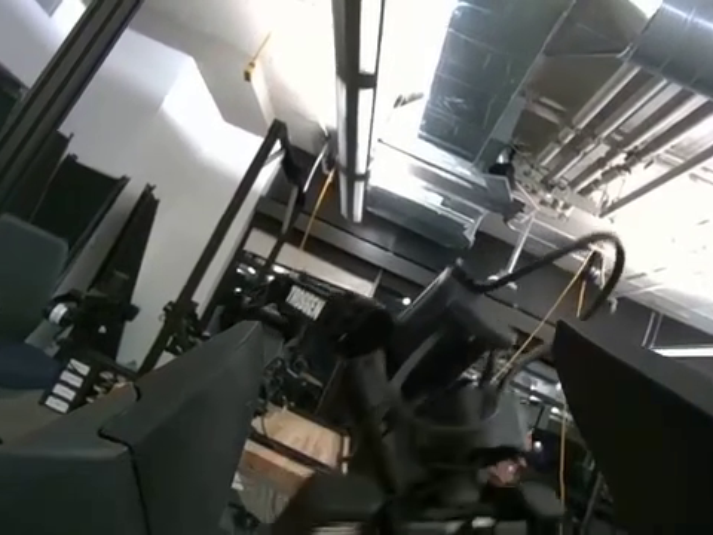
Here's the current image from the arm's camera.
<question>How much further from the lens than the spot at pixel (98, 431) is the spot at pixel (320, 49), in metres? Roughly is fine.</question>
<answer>By about 3.0 m.</answer>
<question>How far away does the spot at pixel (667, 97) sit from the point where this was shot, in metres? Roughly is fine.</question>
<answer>2.4 m.</answer>
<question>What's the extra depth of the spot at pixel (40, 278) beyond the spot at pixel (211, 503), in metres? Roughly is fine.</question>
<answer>About 2.4 m further away.</answer>
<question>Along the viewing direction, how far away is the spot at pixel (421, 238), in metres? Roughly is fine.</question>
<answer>It's roughly 5.0 m from the lens.</answer>
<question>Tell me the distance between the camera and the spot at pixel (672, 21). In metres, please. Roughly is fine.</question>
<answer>Depth: 1.5 m.</answer>
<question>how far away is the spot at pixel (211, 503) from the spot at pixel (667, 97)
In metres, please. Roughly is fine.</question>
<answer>About 3.0 m apart.</answer>
